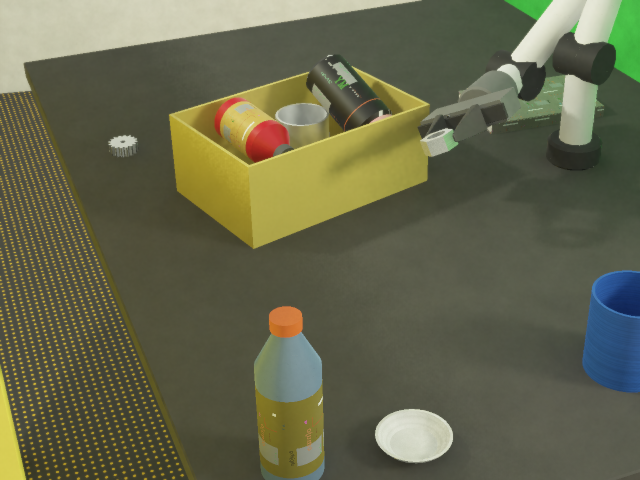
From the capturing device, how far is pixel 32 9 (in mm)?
3976

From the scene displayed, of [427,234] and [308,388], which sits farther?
[427,234]

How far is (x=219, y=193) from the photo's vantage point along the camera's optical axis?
1433mm

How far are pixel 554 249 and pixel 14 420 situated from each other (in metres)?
1.562

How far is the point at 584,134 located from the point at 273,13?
9.000 feet

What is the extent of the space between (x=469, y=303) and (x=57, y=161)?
2.587m

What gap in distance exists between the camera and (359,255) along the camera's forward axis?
1.386 m

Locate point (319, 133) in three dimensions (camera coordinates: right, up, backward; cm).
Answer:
(-0.1, 15.0, -151.0)

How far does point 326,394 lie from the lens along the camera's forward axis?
115.1cm

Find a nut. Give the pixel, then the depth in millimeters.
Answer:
(438,142), 1334 millimeters

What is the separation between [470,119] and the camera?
1.372 metres

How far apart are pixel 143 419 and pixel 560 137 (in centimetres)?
132.3

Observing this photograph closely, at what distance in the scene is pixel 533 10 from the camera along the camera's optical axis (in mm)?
2104

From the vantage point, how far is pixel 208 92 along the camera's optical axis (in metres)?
1.838

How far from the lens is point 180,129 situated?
146.7 centimetres

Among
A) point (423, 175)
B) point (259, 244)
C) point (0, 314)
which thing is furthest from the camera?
point (0, 314)

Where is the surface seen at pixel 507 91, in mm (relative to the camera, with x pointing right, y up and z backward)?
(245, 194, -1403)

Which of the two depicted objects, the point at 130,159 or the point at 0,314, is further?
the point at 0,314

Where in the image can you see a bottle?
(251, 130)
